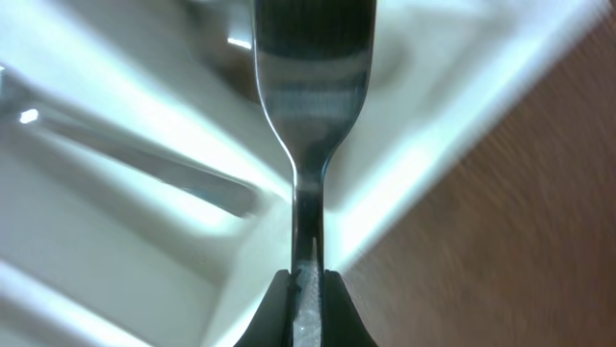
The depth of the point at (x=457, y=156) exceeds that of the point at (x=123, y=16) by 0.023 metres.
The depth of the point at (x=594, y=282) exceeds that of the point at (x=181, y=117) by 0.032 metres.
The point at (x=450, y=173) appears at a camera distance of 0.171 metres.
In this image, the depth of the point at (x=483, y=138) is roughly 0.166 metres.
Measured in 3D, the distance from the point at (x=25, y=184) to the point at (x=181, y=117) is 0.092 metres.
